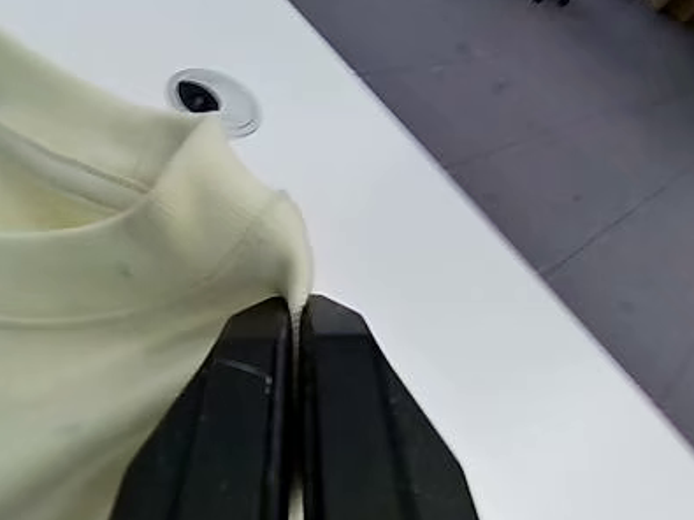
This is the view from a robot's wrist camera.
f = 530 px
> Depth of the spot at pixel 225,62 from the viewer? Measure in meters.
~0.36 meters
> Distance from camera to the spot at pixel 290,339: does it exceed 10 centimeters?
No
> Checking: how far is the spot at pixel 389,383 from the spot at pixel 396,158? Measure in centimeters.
~32 centimeters
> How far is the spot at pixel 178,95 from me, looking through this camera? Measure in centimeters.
~31 centimeters
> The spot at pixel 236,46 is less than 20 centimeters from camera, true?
No
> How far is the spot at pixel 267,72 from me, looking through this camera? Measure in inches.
~15 inches
